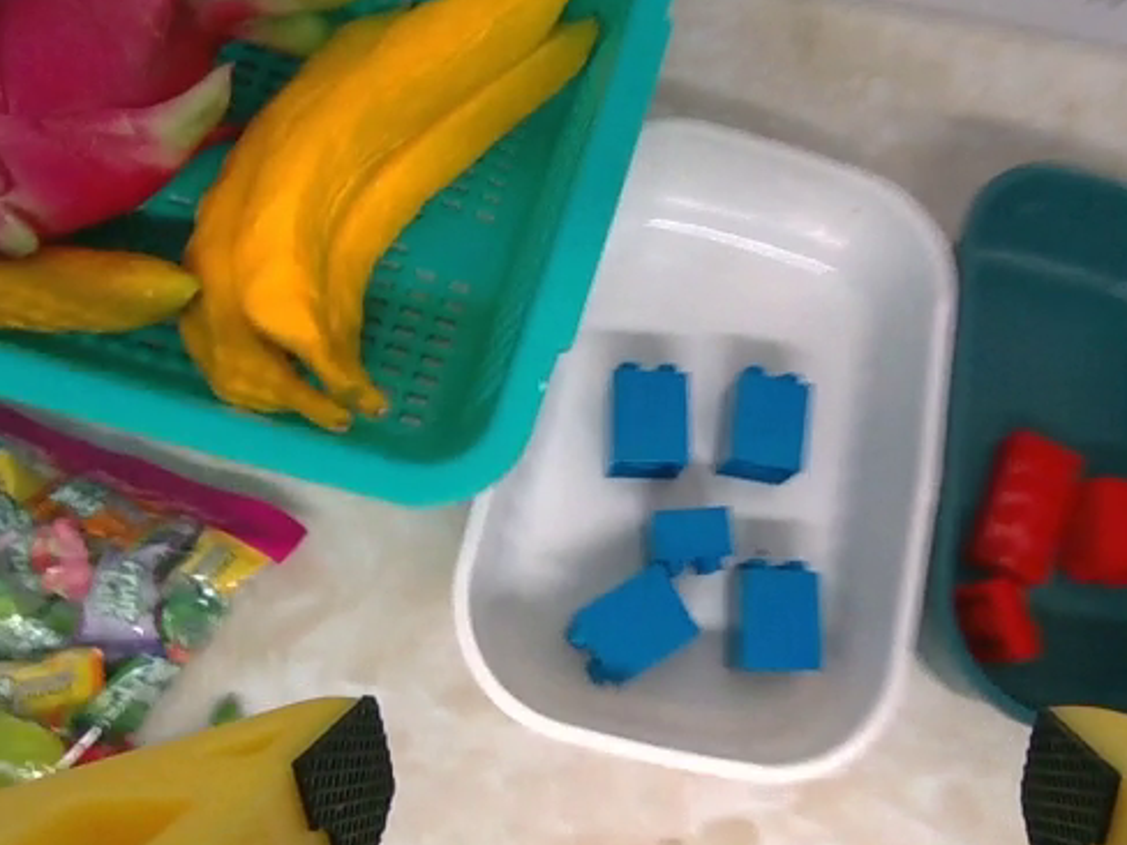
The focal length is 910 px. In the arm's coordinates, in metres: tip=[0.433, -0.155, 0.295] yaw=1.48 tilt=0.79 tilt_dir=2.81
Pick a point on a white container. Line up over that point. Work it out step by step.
White container: pixel (890, 248)
Spot straight below the gripper: (543, 718)
Error right in the picture: about 0.140 m
Error up in the picture: about 0.197 m
Picture right, in the arm's axes = (cos(yaw), sin(yaw)) = (cos(1.48), sin(1.48)) = (0.091, 0.996)
Picture up, in the arm's axes = (-sin(yaw), cos(yaw)) = (-0.996, 0.091)
Move = error right * picture right + error up * picture up = 0.140 * (0.091, 0.996) + 0.197 * (-0.996, 0.091) = (-0.183, 0.157) m
New position = tip + move = (0.433, -0.155) + (-0.183, 0.157) = (0.250, 0.002) m
Distance to move = sqrt((-0.183)^2 + 0.157^2) = 0.241 m
Lined up to begin with (within 0.02 m)? 0.241 >= 0.02, so no
